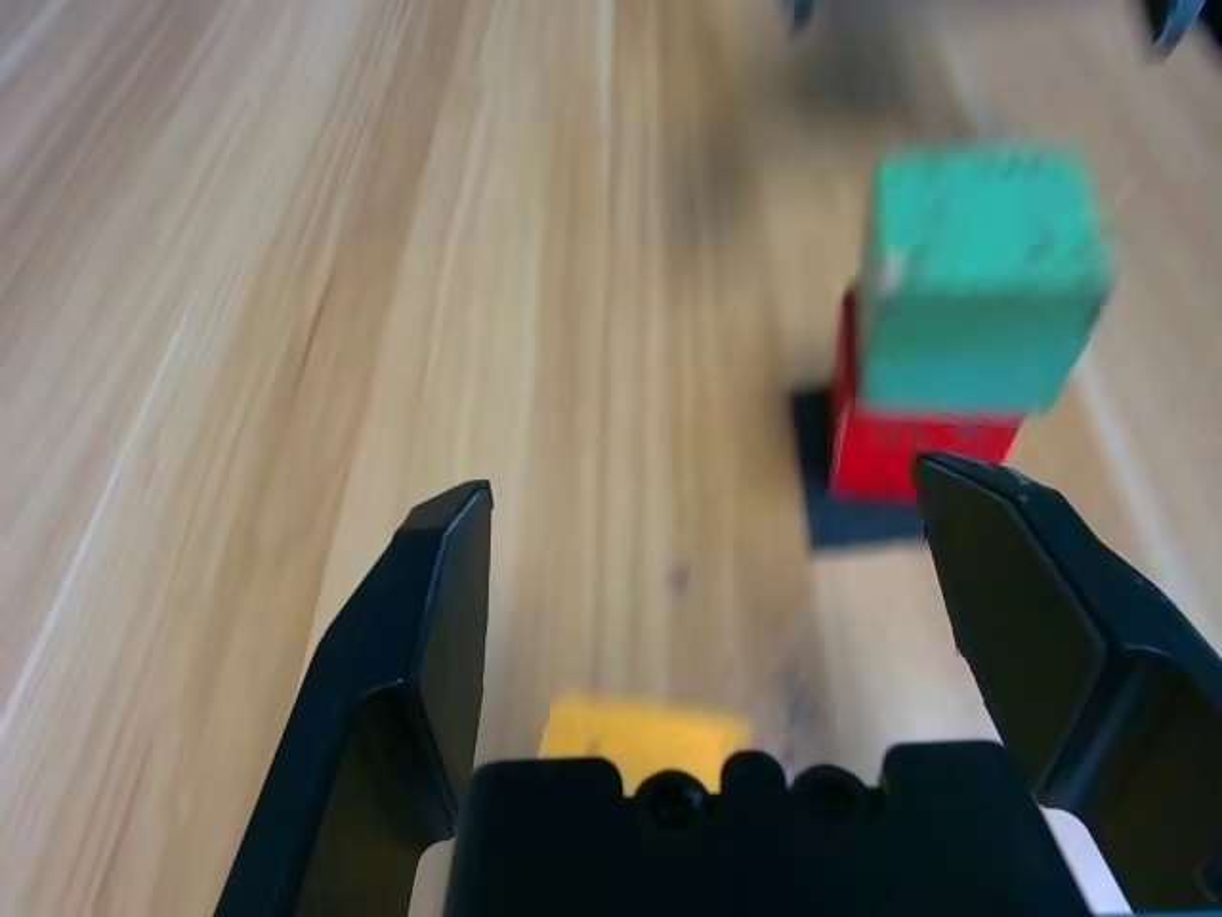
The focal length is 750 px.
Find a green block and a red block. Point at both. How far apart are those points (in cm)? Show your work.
Green block: pixel (986, 276), depth: about 14.1 cm
Red block: pixel (875, 447), depth: about 18.6 cm
Gap across the image: about 3.2 cm
Depth gap = 18.6 - 14.1 = 4.5 cm
Straight-line distance = sqrt(gap across the image^2 + depth gap^2) = sqrt(3.2^2 + 4.5^2) = 5.5 cm
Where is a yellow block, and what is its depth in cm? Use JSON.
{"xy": [646, 740], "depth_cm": 14.3}
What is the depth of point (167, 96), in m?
0.387
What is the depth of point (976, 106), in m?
0.288
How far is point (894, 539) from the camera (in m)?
0.198
